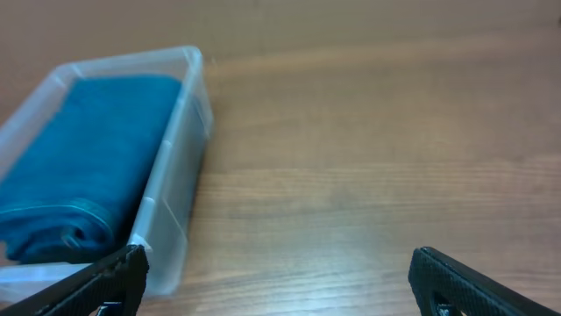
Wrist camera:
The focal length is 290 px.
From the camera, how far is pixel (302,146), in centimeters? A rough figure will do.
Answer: Estimated at 50 cm.
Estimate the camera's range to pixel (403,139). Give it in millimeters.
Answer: Depth: 474 mm.
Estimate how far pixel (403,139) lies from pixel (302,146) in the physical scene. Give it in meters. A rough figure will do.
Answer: Straight line: 0.17 m.
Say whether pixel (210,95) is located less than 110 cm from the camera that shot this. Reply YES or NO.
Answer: YES
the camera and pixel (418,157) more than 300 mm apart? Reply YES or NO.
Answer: YES
